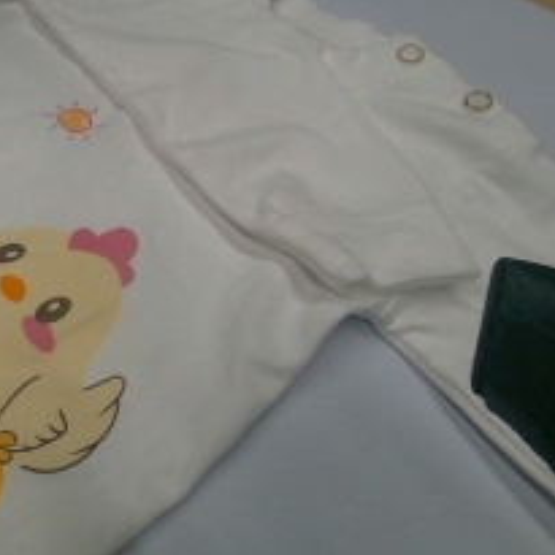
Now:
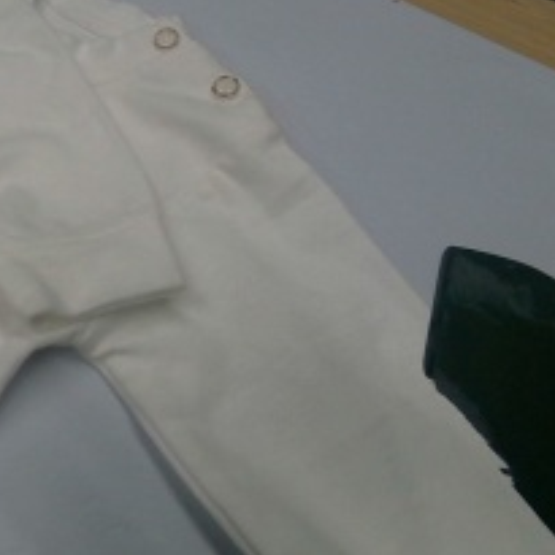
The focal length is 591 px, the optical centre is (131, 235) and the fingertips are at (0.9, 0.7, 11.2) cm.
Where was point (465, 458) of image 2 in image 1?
out of view
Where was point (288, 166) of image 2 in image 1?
[554, 178]
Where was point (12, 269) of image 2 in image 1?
[318, 239]
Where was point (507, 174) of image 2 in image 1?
out of view
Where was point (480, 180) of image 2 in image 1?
out of view
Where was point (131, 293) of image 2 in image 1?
[433, 274]
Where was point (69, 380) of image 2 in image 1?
[366, 350]
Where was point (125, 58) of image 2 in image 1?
[371, 67]
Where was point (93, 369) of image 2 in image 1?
[387, 343]
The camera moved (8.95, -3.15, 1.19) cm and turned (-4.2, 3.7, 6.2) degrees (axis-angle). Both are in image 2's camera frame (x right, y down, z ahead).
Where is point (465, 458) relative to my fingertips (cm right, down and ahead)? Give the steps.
Same point in image 1: out of view, so can't triangulate
Depth by eye ~ 17.8 cm
Right of the camera ~ 10.2 cm
Down from the camera ~ 6.8 cm
Offset = (right, down, depth) - fingertips = (10.2, 6.8, 17.8) - (0.9, 0.7, 11.2) = (9.3, 6.1, 6.6) cm
Between the fingers? no
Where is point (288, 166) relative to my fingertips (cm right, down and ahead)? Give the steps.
Same point in image 1: (554, 178)
Lens distortion: small
Without the rotation = (554, 178) rotated by (4.2, -3.7, -6.2) degrees = (493, 95)
Shift in x = 493 - 288 = 205 px
Pixels from centre = 493 - 131 = 362 px
Depth = (focal length * move right - pixels from centre * move ahead) / shift = (591 * 8.95 - 362 * 1.19) / 205 = (5289.45 - 430.78) / 205 = 4858.67 / 205 = 23.7 cm
Right of the camera = (x - centre x) * depth / focal length = (288 - 131) * 23.7 / 591 = 6.3 cm
Down from the camera = (y - centre y) * depth / focal length = (166 - 235) * 23.7 / 591 = -2.8 cm
Offset = (right, down, depth) - fingertips = (6.3, -2.8, 23.7) - (0.9, 0.7, 11.2) = (5.4, -3.5, 12.5) cm
Between the fingers? no
